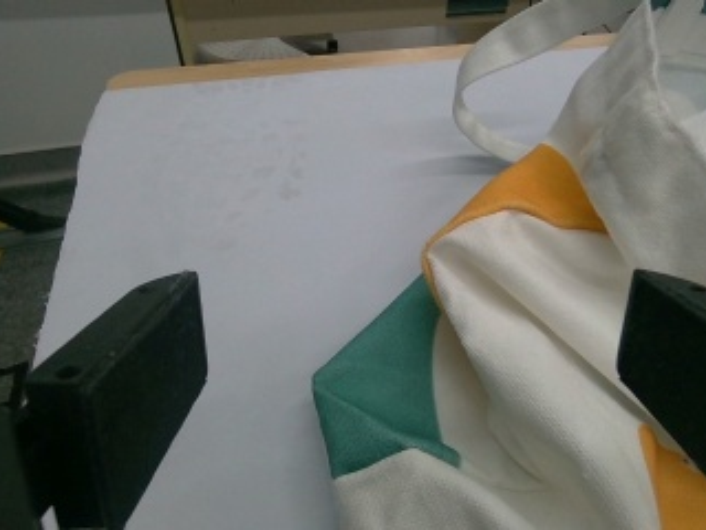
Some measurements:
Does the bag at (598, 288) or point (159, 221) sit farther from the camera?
point (159, 221)
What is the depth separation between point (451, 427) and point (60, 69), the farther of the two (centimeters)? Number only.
104.3
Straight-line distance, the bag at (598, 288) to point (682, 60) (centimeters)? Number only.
15.1
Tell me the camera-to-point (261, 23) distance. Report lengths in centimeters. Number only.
130.2
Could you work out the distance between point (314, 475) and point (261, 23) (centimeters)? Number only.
137.6
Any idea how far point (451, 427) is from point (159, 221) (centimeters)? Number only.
18.4
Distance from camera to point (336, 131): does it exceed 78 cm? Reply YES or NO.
NO.
